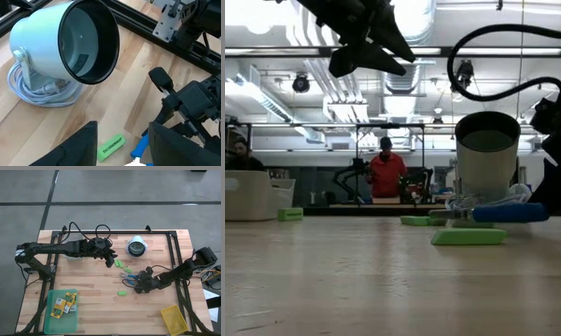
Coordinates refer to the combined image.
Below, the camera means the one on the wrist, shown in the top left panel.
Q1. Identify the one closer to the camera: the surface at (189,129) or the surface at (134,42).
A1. the surface at (189,129)

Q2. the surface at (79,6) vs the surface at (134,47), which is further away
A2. the surface at (134,47)

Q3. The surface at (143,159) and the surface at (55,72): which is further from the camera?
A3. the surface at (143,159)

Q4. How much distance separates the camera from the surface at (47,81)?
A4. 33.6 cm

